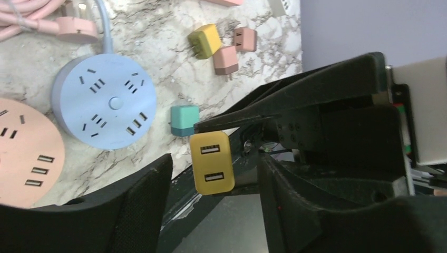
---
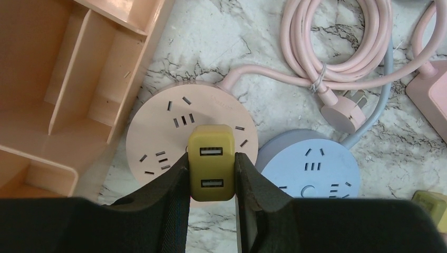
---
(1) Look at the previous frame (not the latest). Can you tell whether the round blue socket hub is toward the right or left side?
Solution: left
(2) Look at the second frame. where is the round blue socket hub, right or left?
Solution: right
